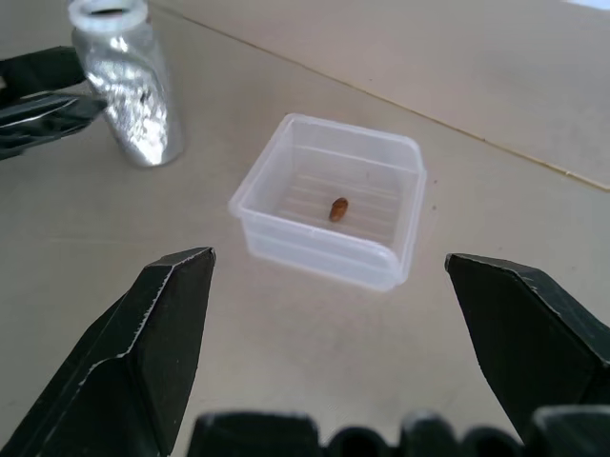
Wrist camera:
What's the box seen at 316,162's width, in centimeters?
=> That'd be about 12.0 cm.
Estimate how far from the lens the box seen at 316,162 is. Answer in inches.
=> The camera is 11.8 in from the box seen at 316,162.
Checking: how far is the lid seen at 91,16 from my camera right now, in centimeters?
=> Close to 21.8 cm.
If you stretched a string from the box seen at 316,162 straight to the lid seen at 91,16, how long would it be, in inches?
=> I'd say 6.8 in.
